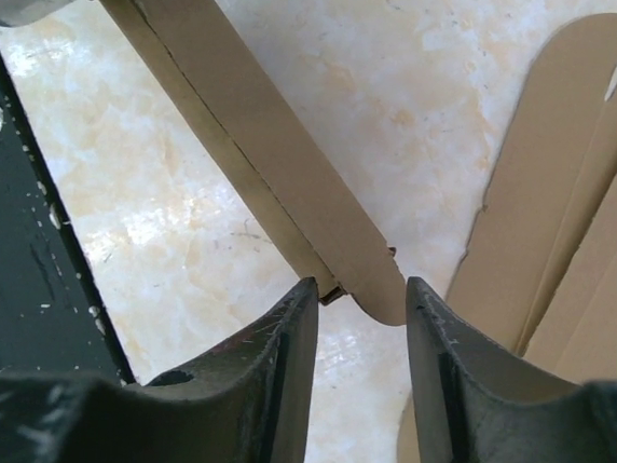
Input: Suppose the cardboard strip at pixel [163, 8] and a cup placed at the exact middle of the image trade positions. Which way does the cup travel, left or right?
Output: Left
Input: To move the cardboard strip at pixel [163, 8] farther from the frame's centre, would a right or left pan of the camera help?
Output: Right
